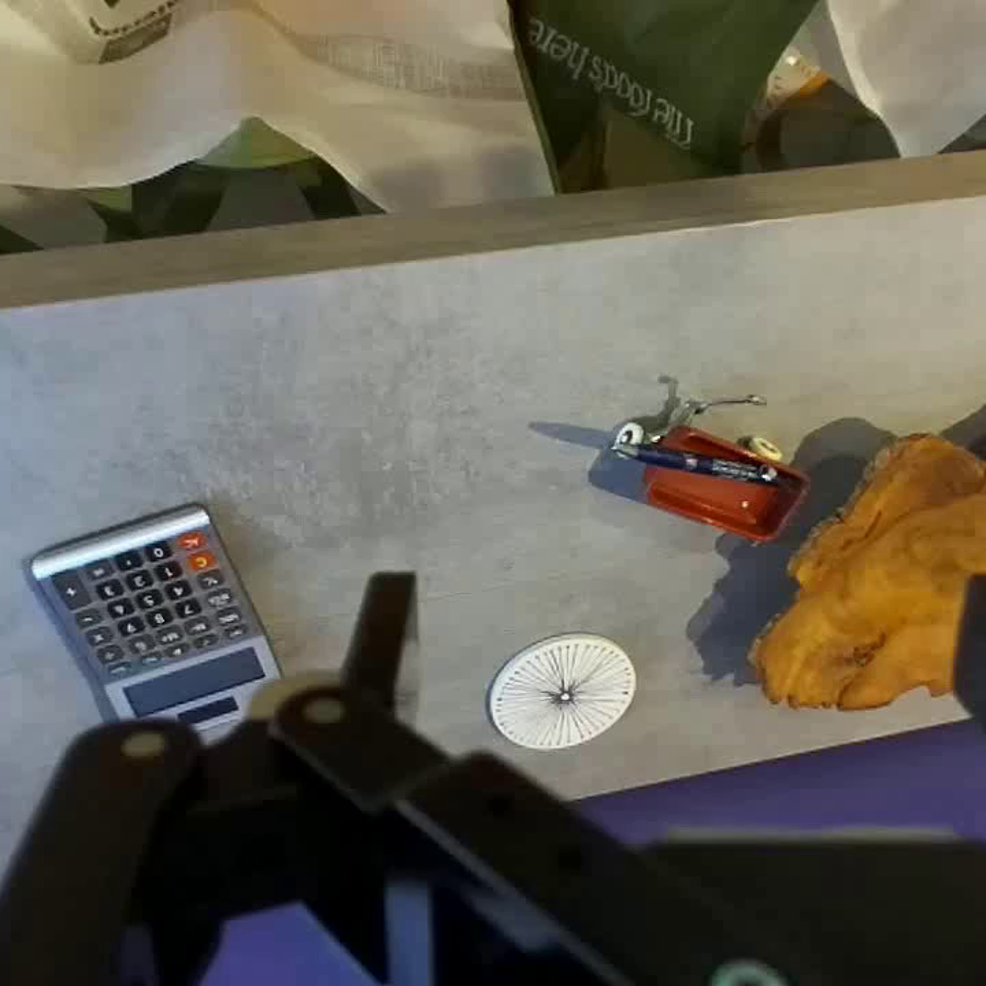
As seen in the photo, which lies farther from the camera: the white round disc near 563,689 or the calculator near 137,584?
the white round disc
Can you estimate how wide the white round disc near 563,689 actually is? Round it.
0.10 meters
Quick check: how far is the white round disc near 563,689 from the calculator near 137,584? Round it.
0.29 meters
